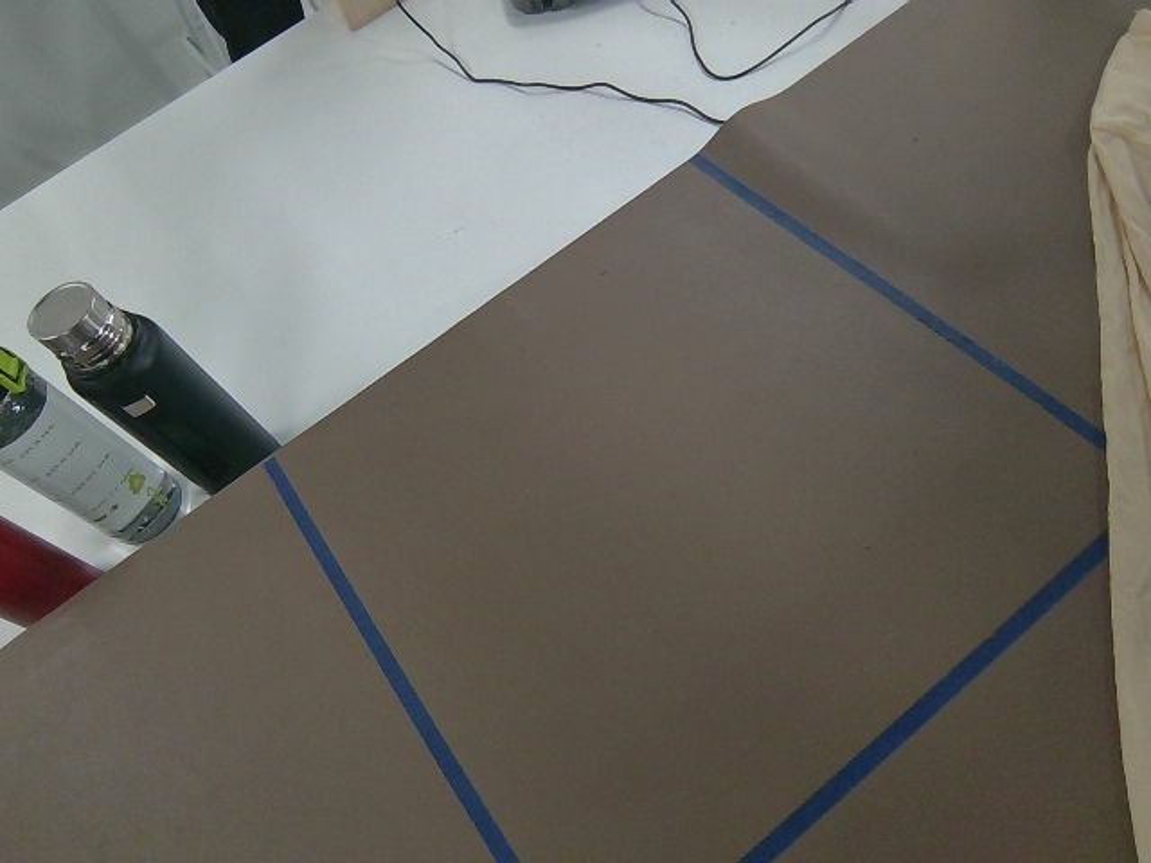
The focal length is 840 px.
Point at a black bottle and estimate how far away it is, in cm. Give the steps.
Position in the image: (121, 360)
Edges: (113, 420), (181, 350)
Size in pixels = √((181 − 113)² + (420 − 350)²) = 98 px
Physical size ≈ 6.5 cm
Depth = focal length × physical size ÷ size in pixels = 840 × 6.5 ÷ 98 = 55.7 cm
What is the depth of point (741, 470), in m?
0.517
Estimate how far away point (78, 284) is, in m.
0.547
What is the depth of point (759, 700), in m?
0.446
